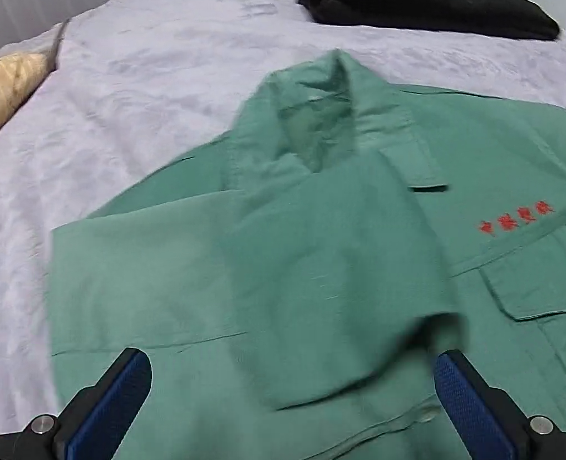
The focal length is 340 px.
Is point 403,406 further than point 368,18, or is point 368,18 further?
point 368,18

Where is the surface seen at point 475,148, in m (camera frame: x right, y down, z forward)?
(0.160, -0.070, 0.249)

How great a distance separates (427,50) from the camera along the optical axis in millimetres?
356

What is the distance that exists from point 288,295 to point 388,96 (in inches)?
8.04

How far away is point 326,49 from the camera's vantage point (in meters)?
0.367

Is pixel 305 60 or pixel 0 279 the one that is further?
pixel 305 60

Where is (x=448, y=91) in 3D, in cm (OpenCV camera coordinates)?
(16.6, -14.3, 29.8)

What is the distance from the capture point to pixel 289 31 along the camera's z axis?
42.9cm

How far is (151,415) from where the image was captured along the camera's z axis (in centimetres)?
16.4

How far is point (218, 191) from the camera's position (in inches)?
10.10

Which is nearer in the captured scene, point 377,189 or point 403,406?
point 403,406

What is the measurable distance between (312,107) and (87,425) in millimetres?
294

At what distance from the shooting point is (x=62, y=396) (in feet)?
0.557

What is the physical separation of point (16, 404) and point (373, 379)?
0.271 m

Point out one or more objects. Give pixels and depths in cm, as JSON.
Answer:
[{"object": "red lettering", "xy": [515, 219], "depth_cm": 20.9}, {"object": "lilac bedspread", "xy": [178, 56], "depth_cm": 45.1}]

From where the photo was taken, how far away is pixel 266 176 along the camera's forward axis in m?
0.261

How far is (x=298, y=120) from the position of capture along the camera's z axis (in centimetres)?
29.4

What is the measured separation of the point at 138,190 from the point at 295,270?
154 mm
